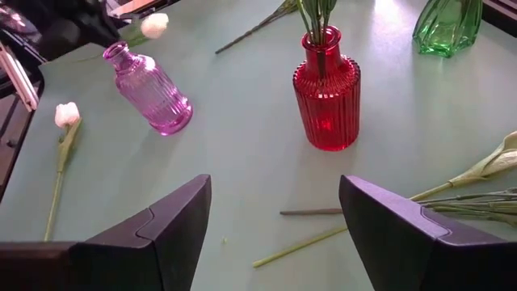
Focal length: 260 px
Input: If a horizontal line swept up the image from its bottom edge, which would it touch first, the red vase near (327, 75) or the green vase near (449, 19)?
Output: the red vase
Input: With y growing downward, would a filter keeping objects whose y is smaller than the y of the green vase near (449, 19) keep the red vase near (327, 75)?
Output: no
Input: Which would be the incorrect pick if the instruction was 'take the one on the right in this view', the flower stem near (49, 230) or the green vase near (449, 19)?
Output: the flower stem
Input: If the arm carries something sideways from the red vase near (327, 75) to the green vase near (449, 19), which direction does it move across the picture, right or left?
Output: right
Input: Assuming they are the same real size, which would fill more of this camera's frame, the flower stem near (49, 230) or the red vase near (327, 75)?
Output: the red vase
